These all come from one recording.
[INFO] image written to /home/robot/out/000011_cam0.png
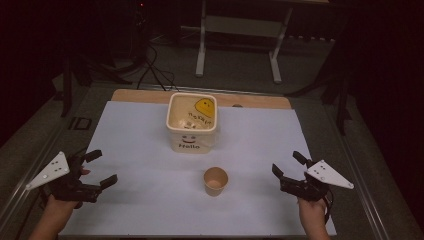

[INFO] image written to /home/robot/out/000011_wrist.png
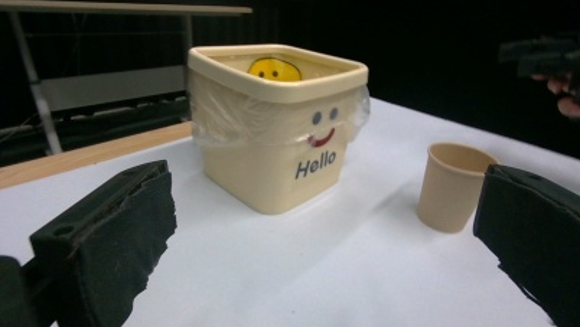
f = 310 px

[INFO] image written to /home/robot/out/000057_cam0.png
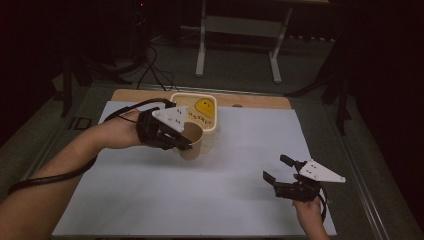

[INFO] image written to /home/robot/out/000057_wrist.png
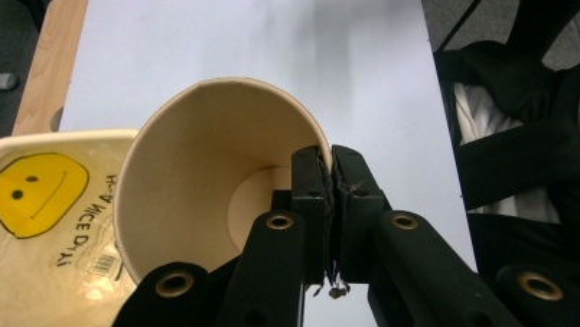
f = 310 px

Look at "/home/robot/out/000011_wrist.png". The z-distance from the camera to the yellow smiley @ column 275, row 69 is 44.0 cm.
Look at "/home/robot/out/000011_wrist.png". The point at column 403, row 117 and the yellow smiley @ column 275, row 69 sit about 34.7 cm from each other.
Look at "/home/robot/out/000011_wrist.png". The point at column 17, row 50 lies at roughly 159.8 cm from the camera.
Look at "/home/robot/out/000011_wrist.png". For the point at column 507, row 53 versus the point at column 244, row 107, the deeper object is the point at column 507, row 53.
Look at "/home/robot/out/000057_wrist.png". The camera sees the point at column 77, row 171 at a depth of 29.5 cm.
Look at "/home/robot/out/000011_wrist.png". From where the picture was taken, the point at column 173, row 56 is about 208.1 cm away.
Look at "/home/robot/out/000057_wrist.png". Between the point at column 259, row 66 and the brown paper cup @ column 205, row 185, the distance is 27.1 cm.
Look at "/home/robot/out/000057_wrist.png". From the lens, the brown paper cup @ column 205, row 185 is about 18.3 cm away.
